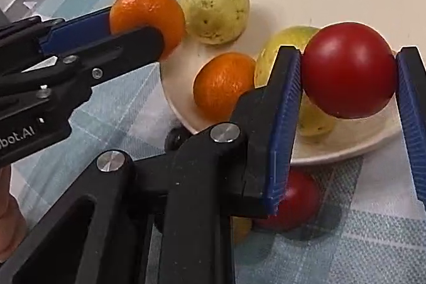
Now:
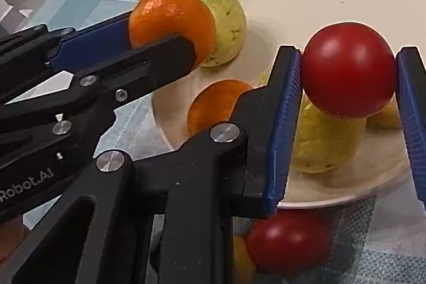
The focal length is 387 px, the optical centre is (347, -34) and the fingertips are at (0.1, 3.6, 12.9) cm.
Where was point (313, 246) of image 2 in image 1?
[304, 205]
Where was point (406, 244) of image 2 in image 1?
[393, 205]
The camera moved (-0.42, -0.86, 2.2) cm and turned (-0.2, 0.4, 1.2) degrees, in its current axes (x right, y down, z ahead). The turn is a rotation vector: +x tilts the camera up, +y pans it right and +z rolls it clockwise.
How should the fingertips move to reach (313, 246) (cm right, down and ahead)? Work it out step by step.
Same point in image 1: (304, 205)
Lens distortion: too large to triangulate
Estimated depth: about 12.0 cm
Right of the camera: about -1.3 cm
Down from the camera: about 10.9 cm
From the fingertips = (right, down, depth) - fingertips = (-1.3, 10.9, 12.0) - (0.1, 3.6, 12.9) = (-1.4, 7.3, -0.9) cm
Between the fingers? no
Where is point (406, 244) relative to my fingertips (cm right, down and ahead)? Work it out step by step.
Same point in image 1: (393, 205)
Lens distortion: too large to triangulate
Estimated depth: about 12.9 cm
Right of the camera: about 2.5 cm
Down from the camera: about 11.6 cm
From the fingertips = (right, down, depth) - fingertips = (2.5, 11.6, 12.9) - (0.1, 3.6, 12.9) = (2.4, 8.0, 0.0) cm
Between the fingers? no
